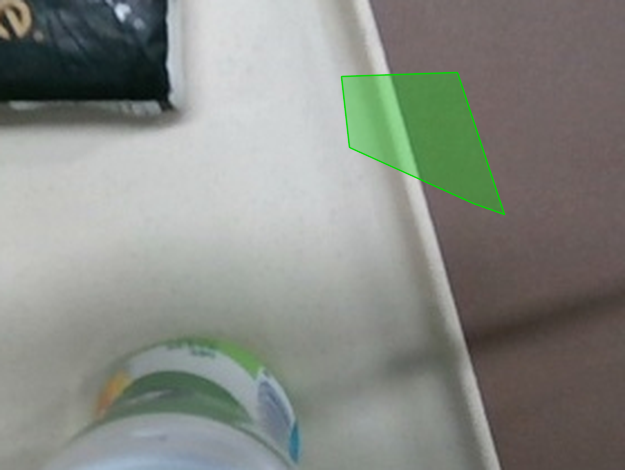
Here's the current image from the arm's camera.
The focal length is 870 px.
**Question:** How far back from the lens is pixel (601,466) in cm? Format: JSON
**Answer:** {"estimate_cm": 22.2}

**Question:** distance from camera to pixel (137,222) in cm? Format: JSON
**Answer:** {"estimate_cm": 20.6}

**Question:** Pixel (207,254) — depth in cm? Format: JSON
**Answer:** {"estimate_cm": 20.8}

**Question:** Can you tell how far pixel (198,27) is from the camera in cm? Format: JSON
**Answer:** {"estimate_cm": 20.1}

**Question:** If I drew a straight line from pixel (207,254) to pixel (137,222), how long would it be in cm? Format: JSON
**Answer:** {"estimate_cm": 1.8}

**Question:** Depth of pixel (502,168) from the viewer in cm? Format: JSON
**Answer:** {"estimate_cm": 21.2}

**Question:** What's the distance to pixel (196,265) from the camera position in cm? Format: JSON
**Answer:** {"estimate_cm": 20.8}

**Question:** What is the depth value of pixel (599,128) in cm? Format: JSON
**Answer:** {"estimate_cm": 21.3}

